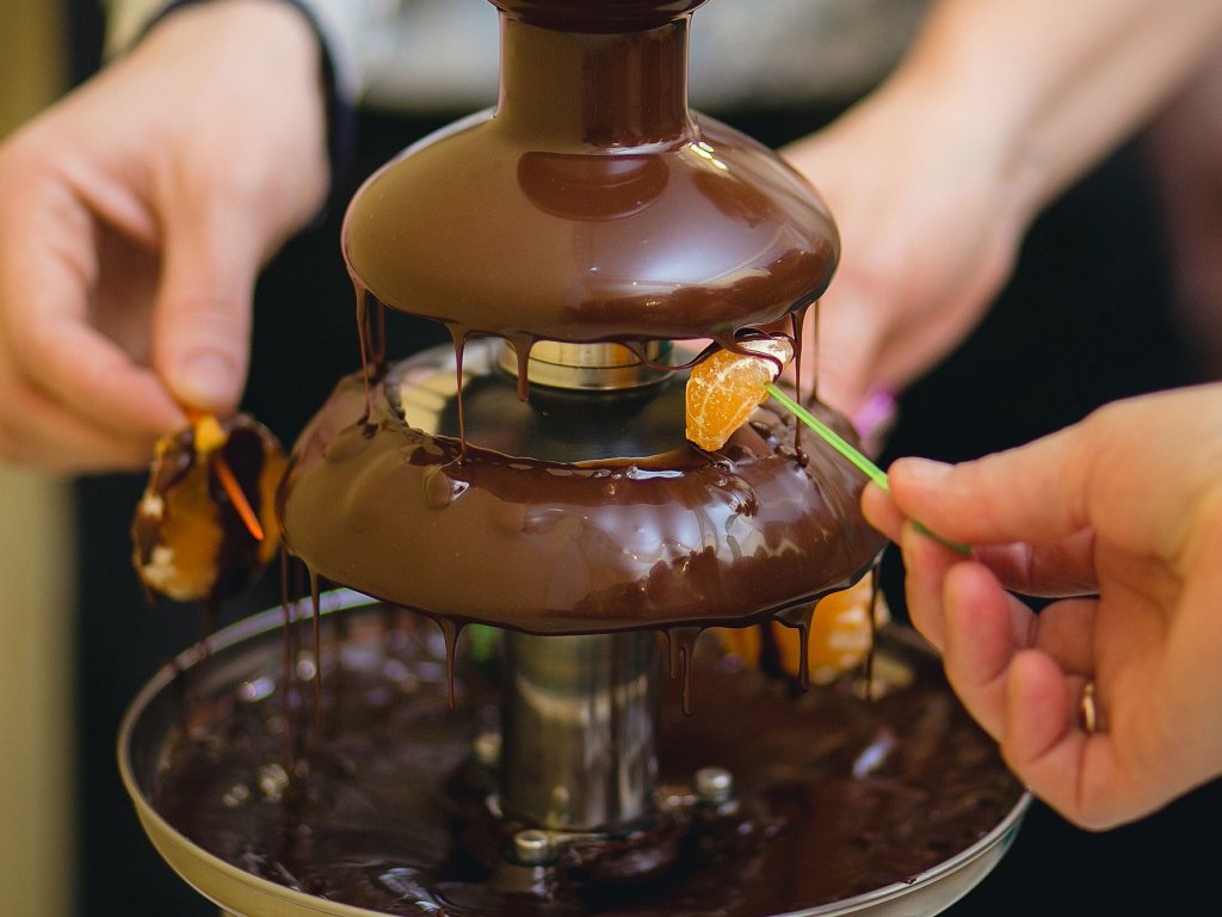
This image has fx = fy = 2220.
Prompt: I need the actual distance from the green skewer at (857, 461) to the upper chocolate tier at (593, 198), not the on-screen one. Tell me briefly.
Response: Somewhere around 9.1 centimeters.

Prompt: What's the depth of the orange segment at (822, 640) in this frame? Answer in a sentence.
Response: That's 60.9 centimeters.

Prompt: Depth check: is the orange slice on skewer at (208, 510) in front of the upper chocolate tier at (593, 198) from the camera's point of view? Return a boolean.
Response: False

Prompt: Tell me if the green skewer at (857, 461) is nearer to the camera than 80 centimeters. Return a boolean.
Response: True

Prompt: Which is at less depth: the point at (390, 551) or the point at (168, 319)? Answer in a sentence.
Response: That's the point at (390, 551).

Prompt: Looking at this photo, would you say the point at (585, 568) is nearer to the camera than the point at (933, 232)? Return a boolean.
Response: True

